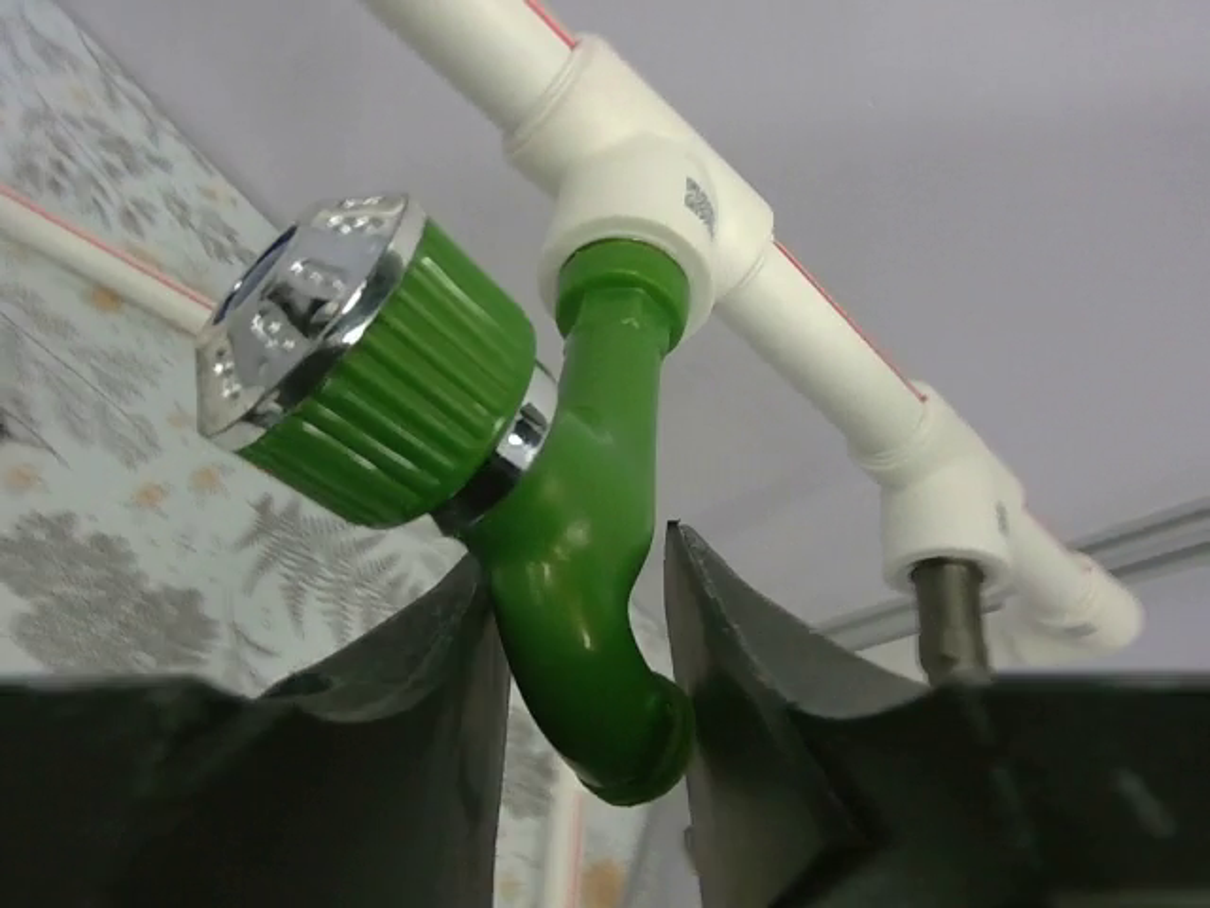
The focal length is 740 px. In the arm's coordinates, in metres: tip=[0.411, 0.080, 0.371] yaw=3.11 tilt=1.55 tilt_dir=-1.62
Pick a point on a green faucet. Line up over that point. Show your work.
Green faucet: at (371, 373)
Spot straight below the gripper: (96, 824)
Offset right in the picture ≈ -0.065 m (measured in the arm's xy plane; from this camera angle, the point appears right of the landing spot)
Offset up in the picture ≈ -0.022 m (measured in the arm's xy plane; from this camera angle, the point appears above the landing spot)
Picture right, in the arm's axes = (cos(yaw), sin(yaw)) = (cos(3.11), sin(3.11)) = (-1.000, 0.032)
Picture up, in the arm's axes = (-sin(yaw), cos(yaw)) = (-0.032, -1.000)
Move = offset right × picture right + offset up × picture up = -0.065 × (-1.000, 0.032) + (-0.022) × (-0.032, -1.000) = (0.066, 0.020) m
Goal = tip + move = (0.411, 0.080) + (0.066, 0.020) = (0.477, 0.100) m
Distance to move = √(0.066² + 0.020²) = 0.069 m
Lined up before the move (within 0.02 m)? 0.069 ≥ 0.02, so no
